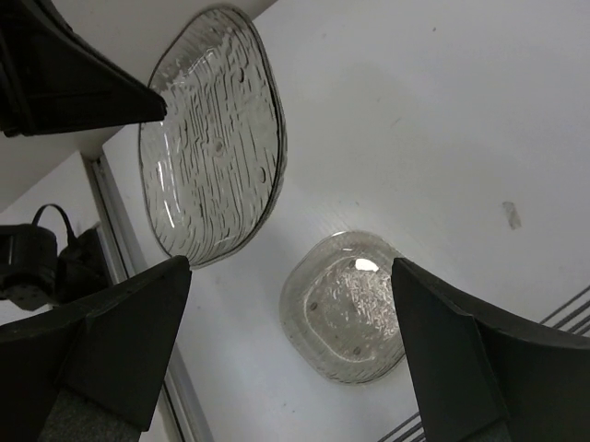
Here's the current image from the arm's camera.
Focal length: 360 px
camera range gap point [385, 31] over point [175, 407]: 11 centimeters.
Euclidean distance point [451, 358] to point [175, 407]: 40 centimeters.
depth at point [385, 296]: 37 centimeters.
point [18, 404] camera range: 6 centimeters.
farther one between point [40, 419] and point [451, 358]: Point [451, 358].
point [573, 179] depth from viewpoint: 35 centimeters.
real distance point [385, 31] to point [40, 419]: 57 centimeters.
